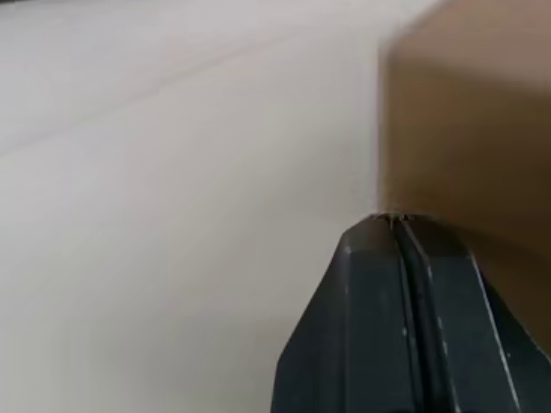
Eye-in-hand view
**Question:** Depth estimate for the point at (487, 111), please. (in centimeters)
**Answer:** Roughly 7.4 centimeters.

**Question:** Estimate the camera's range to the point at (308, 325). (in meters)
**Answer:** About 0.070 meters from the camera.

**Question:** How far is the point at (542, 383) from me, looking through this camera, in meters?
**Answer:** Maybe 0.058 meters.

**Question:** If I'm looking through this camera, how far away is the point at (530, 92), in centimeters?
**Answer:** Estimated at 6.9 centimeters.

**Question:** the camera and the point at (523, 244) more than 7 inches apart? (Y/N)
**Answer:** N

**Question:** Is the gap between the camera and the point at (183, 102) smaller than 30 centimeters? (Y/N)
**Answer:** Y

